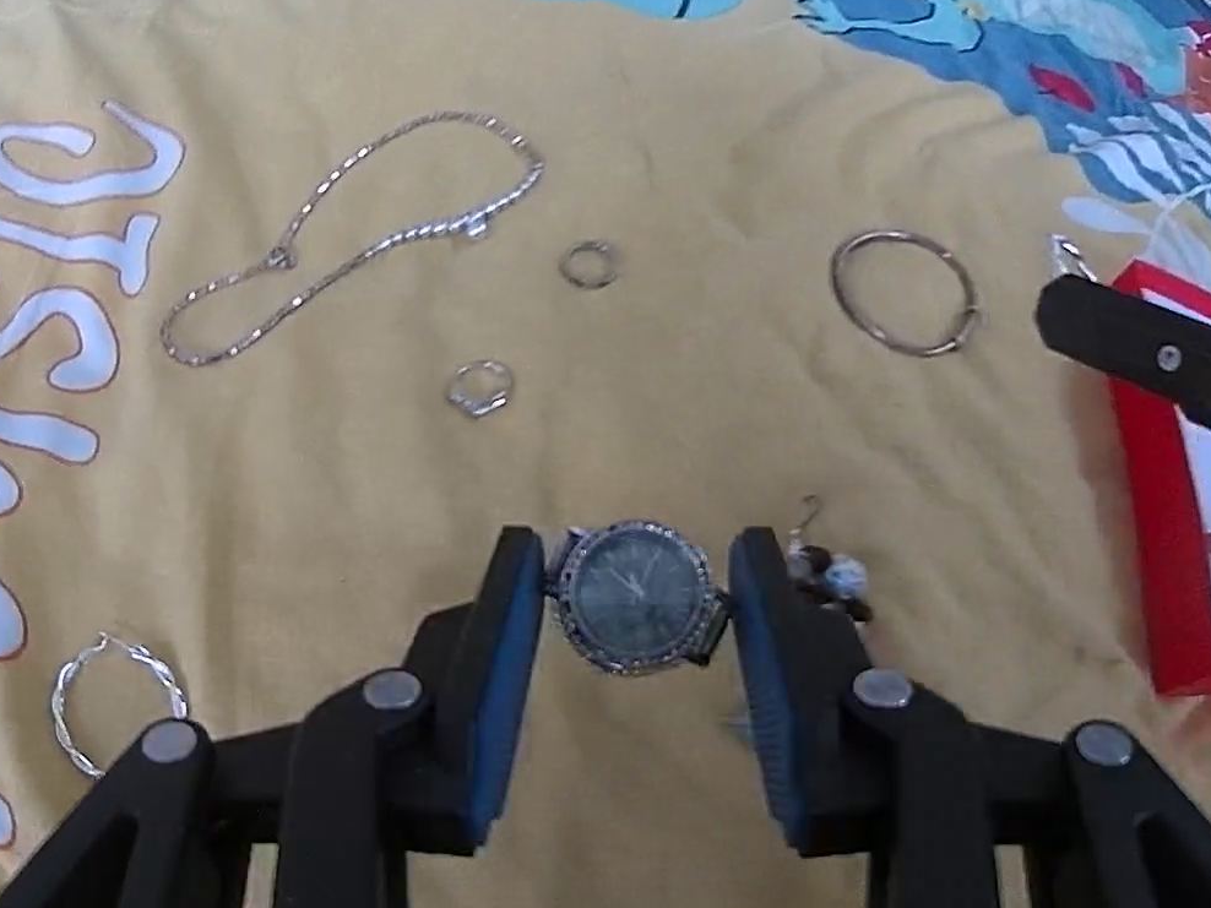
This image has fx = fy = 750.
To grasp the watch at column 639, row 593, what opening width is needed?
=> 24 millimetres
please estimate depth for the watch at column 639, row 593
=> 110 millimetres
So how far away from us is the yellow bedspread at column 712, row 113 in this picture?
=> 348 millimetres
